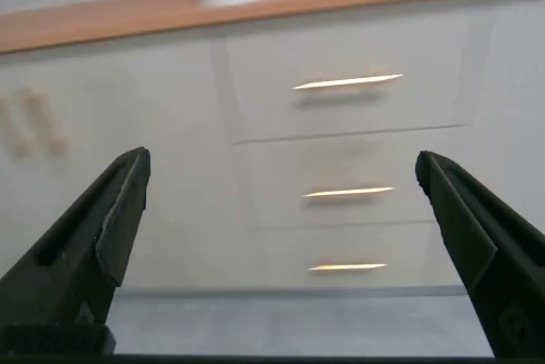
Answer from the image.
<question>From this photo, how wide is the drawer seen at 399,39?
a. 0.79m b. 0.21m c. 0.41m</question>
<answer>b</answer>
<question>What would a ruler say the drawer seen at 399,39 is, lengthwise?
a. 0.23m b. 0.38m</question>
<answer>b</answer>
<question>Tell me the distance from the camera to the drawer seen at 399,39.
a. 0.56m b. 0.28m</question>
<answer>a</answer>
